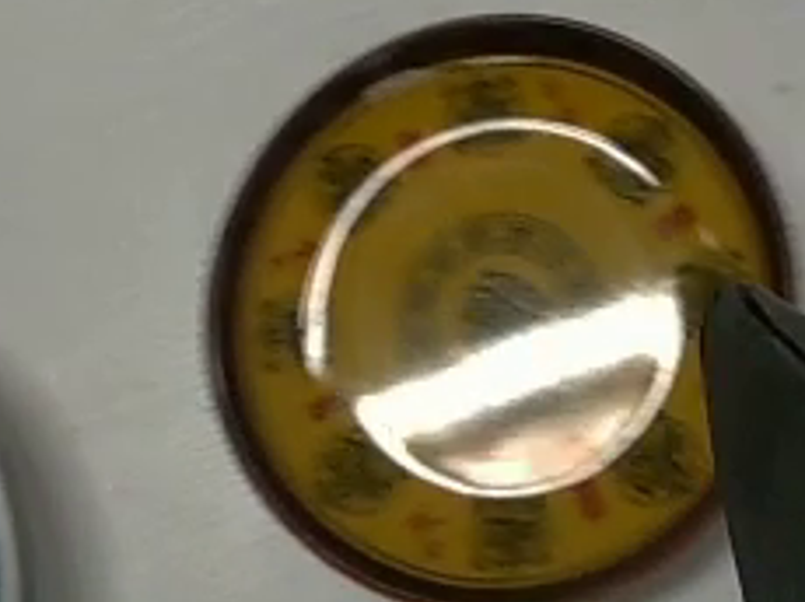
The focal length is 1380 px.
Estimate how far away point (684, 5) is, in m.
0.383
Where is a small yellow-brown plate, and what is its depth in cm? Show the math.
Pixel: (481, 239)
Endpoints: (388, 589), (587, 28)
Apparent size = sqrt((587 - 388)^2 + (589 - 28)^2) = 595 px
Physical size ≈ 15.1 cm
Depth = focal length * physical size / apparent size = 1380 * 15.1 / 595 = 35.0 cm
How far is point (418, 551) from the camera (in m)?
0.340
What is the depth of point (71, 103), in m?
0.419
